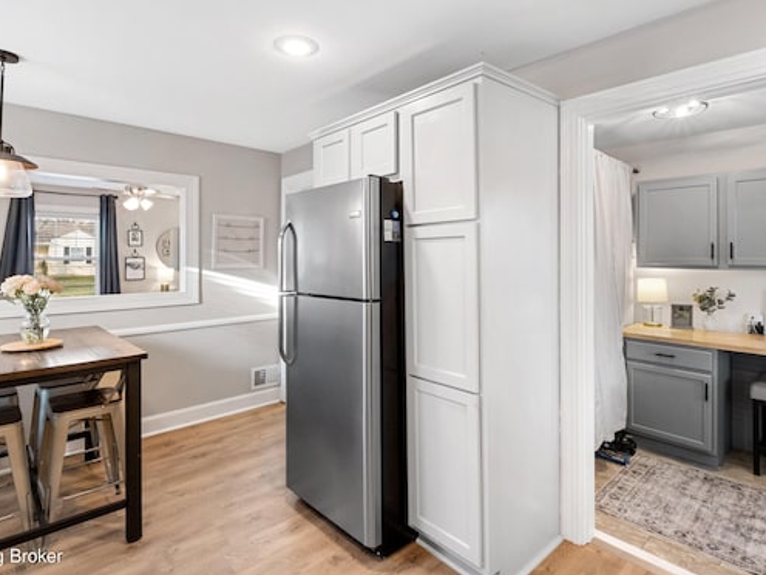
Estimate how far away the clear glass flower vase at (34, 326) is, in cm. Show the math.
Endpoints: (39, 310), (39, 343)
Actual size ≈ 18.6 cm
Size in pixels = 343 - 310 = 33 px
Focal length ≈ 430 px
Depth = focal length · actual size / size in pixels = 430 · 18.6 / 33 = 242.4 cm
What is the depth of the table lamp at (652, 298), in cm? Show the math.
Endpoints: (652, 277), (652, 326)
Actual size ≈ 39.1 cm
Size in pixels = 326 - 277 = 49 px
Depth = focal length · actual size / size in pixels = 430 · 39.1 / 49 = 343.1 cm
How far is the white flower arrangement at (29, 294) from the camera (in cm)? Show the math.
Endpoints: (2, 282), (46, 308)
Actual size ≈ 27.6 cm
Size in pixels = √((46 - 2)² + (308 - 282)²) = 51 px
Depth = focal length · actual size / size in pixels = 430 · 27.6 / 51 = 232.7 cm
